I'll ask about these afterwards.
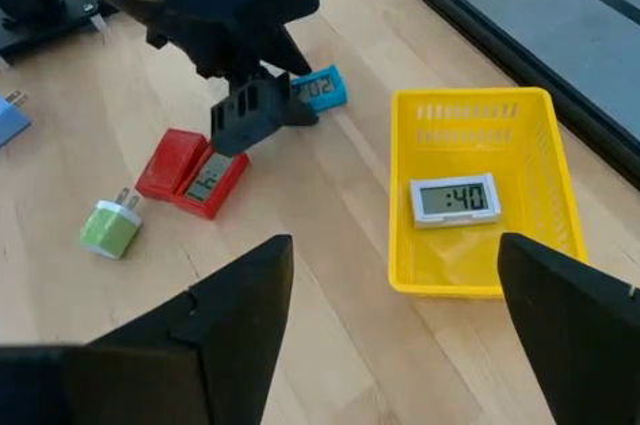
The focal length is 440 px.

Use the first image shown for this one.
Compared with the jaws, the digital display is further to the right in the image.
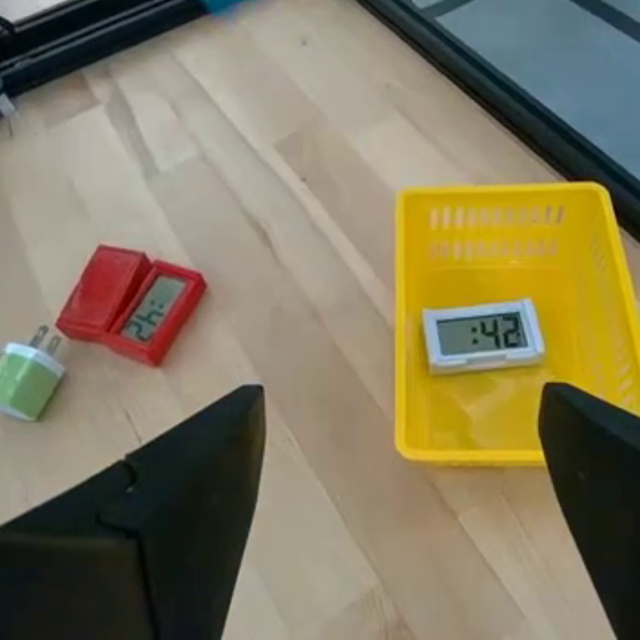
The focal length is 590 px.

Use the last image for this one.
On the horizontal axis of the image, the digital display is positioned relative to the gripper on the left.
